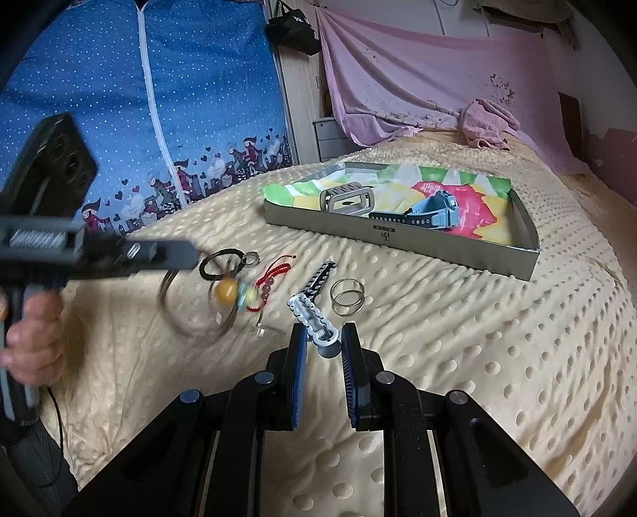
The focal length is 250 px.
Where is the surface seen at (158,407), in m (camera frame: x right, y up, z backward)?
(-0.129, -0.111, -0.140)

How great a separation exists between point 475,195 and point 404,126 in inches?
41.53

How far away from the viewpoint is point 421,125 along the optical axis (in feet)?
3.593

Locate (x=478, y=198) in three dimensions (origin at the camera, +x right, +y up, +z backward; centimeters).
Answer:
(26.1, 11.5, -33.0)

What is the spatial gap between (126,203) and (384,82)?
1566 mm

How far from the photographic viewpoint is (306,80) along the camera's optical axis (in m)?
1.254

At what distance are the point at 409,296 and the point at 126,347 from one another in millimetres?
284

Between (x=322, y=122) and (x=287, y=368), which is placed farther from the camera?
(x=322, y=122)

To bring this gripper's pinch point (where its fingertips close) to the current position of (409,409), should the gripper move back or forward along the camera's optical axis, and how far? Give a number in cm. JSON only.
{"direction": "back", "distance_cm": 6.7}

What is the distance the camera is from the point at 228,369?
16.8cm

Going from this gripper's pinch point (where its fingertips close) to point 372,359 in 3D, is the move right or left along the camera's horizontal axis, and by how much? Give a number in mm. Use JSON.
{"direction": "right", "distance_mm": 20}

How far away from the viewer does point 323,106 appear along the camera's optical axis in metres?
1.448

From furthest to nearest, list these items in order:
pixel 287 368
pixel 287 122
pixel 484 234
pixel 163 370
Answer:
pixel 287 122
pixel 484 234
pixel 163 370
pixel 287 368

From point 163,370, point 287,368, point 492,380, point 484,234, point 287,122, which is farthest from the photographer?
point 287,122

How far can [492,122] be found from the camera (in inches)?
32.97

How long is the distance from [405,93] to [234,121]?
1036mm

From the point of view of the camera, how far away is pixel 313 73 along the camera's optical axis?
1.275 m

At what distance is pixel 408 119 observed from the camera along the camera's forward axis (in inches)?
44.52

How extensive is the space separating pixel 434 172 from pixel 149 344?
498mm

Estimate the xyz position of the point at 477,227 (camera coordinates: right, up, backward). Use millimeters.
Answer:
(207, 53, -271)

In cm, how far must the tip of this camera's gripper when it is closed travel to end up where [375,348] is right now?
5.3

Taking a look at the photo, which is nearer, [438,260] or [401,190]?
[438,260]

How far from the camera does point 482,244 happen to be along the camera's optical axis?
18.7 centimetres

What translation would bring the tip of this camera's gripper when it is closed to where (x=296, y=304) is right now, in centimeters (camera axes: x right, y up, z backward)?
(-1.6, 1.4, -1.7)

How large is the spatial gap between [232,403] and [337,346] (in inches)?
2.38

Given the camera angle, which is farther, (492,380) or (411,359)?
(411,359)

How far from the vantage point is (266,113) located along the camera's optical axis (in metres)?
1.011
